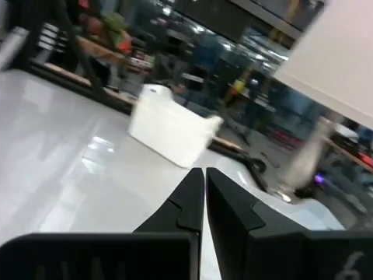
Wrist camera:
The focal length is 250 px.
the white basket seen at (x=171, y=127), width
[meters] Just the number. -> 0.126
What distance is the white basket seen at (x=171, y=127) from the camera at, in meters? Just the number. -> 0.594
